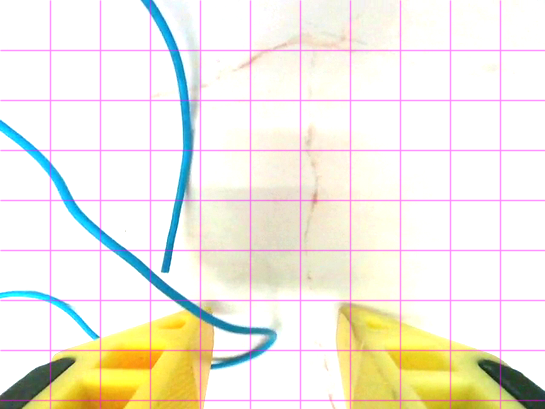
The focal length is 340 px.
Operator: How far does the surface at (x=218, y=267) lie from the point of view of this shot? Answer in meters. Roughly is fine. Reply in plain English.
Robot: 0.09 meters from the camera.
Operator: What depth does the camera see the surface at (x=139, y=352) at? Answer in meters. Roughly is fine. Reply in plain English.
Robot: Maybe 0.07 meters.
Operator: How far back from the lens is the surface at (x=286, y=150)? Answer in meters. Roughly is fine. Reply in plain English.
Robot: Close to 0.08 meters.
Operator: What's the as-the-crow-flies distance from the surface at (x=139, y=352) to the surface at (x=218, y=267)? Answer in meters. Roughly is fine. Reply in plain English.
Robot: It's about 0.03 meters.
